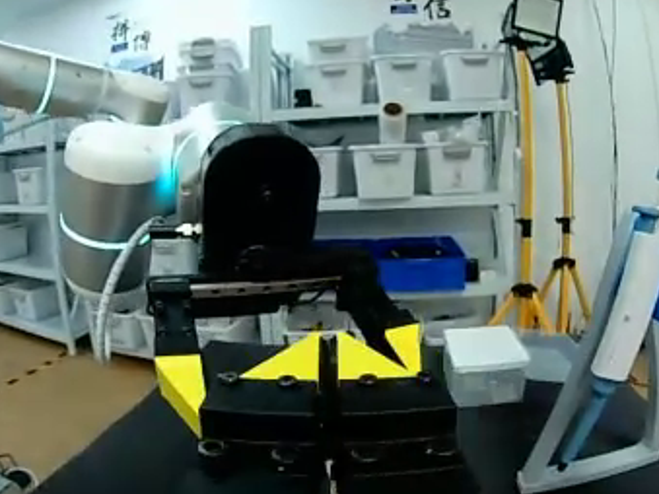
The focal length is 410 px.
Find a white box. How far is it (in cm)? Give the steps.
Location: (385, 170)
Endpoints: (354, 171), (415, 171)
Size in pixels = 415 - 354 = 61 px
Real size ~ 25.7 cm
Depth = focal length * real size / size in pixels = 410 * 25.7 / 61 = 172.7 cm
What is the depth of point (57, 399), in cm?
154.6
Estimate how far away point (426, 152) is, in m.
1.77
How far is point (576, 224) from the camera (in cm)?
214.4
